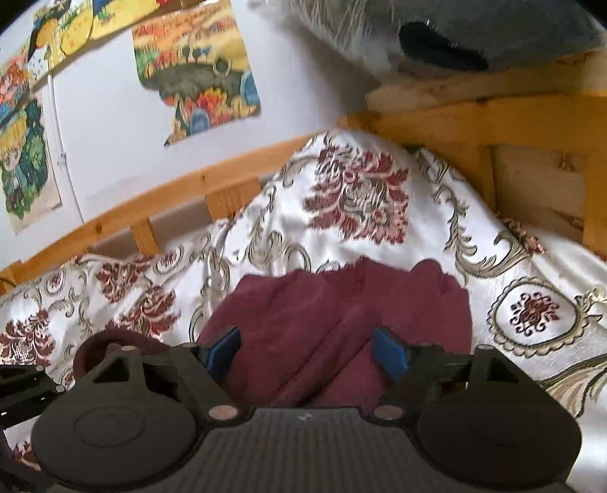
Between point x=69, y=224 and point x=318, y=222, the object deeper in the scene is point x=69, y=224.
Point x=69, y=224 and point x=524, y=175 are 0.938 meters apart.
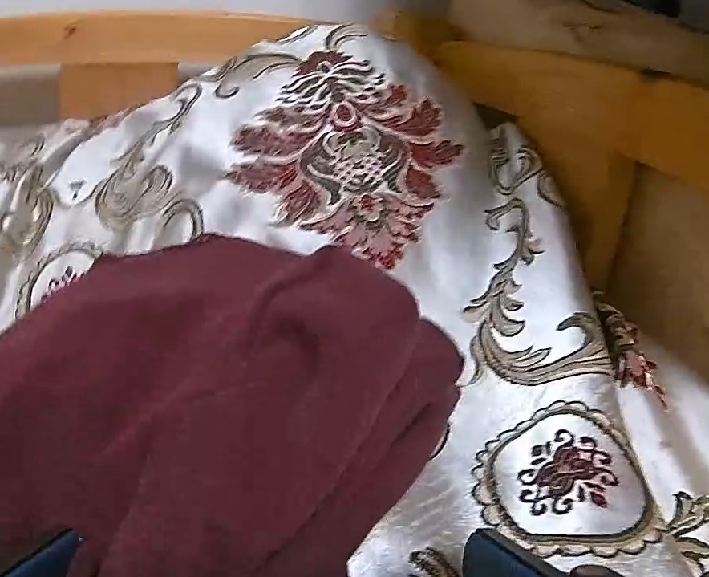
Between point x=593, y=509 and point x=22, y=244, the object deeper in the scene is point x=22, y=244.
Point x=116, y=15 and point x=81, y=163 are 0.201 meters apart.
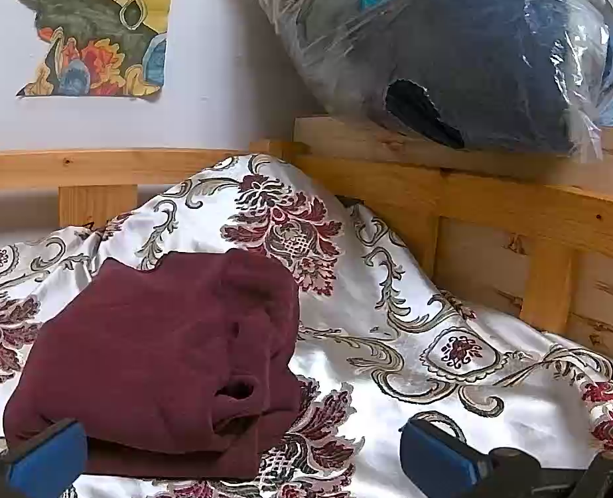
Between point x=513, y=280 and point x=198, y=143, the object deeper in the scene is point x=198, y=143.
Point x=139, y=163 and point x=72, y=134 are 0.129 meters apart.
